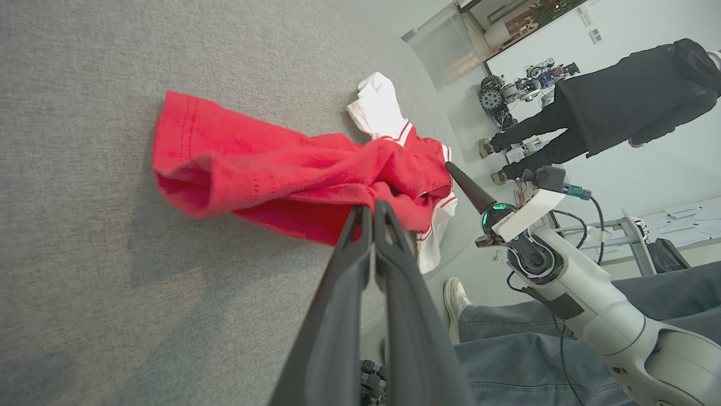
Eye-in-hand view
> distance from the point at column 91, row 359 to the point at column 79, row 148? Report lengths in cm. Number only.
10.3
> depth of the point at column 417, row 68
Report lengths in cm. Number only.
58.2
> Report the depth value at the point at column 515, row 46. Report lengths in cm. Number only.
313.5
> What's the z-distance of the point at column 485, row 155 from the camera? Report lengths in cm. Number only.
209.3
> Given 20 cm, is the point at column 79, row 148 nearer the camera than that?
Yes.
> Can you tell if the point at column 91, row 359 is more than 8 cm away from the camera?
Yes.
